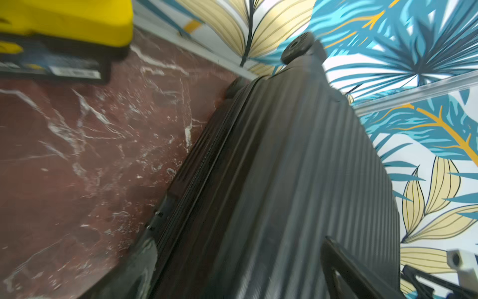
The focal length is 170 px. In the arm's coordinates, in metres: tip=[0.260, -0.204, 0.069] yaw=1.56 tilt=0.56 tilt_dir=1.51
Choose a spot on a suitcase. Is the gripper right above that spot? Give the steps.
Suitcase: at (282, 180)
Where the gripper would land: (165, 126)
Gap right in the image ~ 0.040 m
Gap up in the image ~ 0.020 m (as if seen from straight overhead; perspective puts the point's pixel below the landing spot)
Image right, in the arm's axes = (cos(yaw), sin(yaw)) = (cos(1.56), sin(1.56)) = (0.011, 1.000)
Image up, in the arm's axes = (-sin(yaw), cos(yaw)) = (-1.000, 0.011)
Move = gap right * image right + gap up * image up = 0.040 * (0.011, 1.000) + 0.020 * (-1.000, 0.011) = (-0.020, 0.040) m
Target = tip + move = (0.260, -0.204) + (-0.020, 0.040) = (0.240, -0.164) m
Distance to move = sqrt((-0.020)**2 + 0.040**2) = 0.045 m
Lined up (within 0.02 m)? 0.045 >= 0.02, so no
